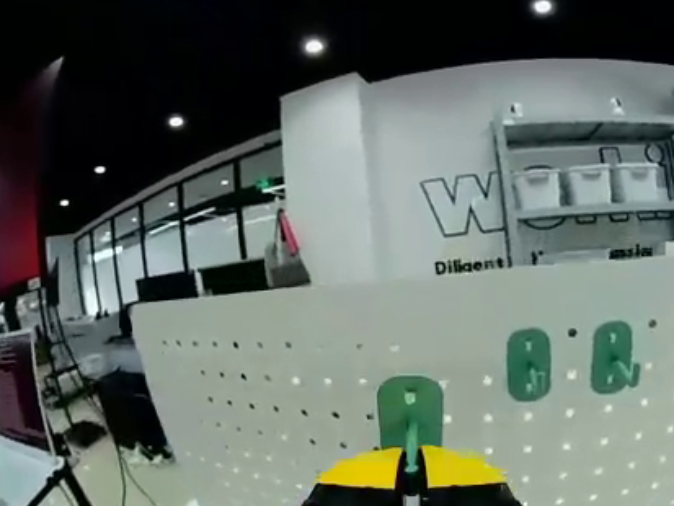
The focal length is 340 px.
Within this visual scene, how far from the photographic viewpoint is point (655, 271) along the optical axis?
0.418 feet

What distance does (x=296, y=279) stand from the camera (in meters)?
2.620

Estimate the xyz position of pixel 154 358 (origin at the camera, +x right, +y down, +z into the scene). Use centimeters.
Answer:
(-19.6, 10.0, 31.2)

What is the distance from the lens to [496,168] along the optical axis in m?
2.319

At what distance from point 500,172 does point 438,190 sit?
19.40 inches

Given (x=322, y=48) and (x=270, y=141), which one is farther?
(x=270, y=141)

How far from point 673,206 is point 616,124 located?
2.096 ft

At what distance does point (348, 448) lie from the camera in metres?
0.218

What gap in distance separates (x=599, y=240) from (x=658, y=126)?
3.241ft

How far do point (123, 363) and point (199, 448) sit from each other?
2.502 metres

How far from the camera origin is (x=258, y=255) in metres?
3.741

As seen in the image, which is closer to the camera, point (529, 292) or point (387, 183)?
point (529, 292)

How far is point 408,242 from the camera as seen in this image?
8.617 feet

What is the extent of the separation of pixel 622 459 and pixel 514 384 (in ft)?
0.336

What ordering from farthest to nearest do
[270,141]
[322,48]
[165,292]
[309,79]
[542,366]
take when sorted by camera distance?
[270,141] → [309,79] → [165,292] → [322,48] → [542,366]

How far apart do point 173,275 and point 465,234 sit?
235.9 cm

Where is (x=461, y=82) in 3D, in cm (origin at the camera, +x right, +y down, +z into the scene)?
(92.2, -141.3, 242.4)

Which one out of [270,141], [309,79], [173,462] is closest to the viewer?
[173,462]

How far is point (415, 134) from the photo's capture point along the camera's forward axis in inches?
101.83

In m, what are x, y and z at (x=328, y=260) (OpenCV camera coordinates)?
(-0.062, 0.054, 2.600)

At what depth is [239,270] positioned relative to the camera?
3623mm

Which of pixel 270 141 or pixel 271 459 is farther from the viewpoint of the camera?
pixel 270 141

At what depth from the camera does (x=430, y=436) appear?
0.375 ft
